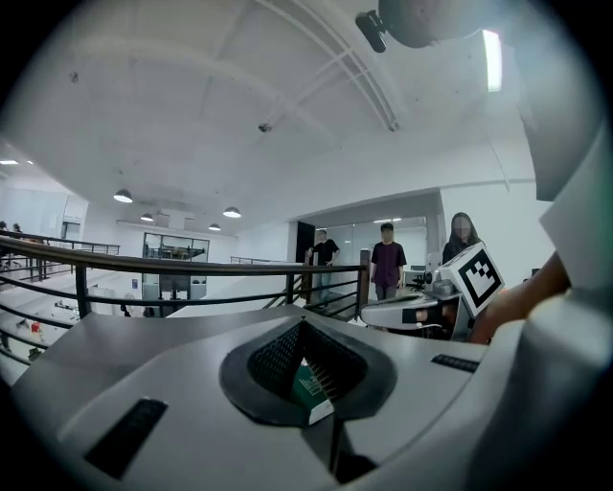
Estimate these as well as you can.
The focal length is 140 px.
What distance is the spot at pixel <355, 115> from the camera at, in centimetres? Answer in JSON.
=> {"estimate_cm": 199.7}
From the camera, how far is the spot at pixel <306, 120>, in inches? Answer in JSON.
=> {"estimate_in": 84.1}
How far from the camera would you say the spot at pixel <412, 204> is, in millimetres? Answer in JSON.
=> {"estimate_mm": 2465}
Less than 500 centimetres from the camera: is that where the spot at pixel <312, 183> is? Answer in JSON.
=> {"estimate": true}
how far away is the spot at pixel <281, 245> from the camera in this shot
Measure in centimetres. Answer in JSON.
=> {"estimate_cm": 447.9}
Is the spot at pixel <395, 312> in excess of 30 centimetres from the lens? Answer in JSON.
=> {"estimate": false}
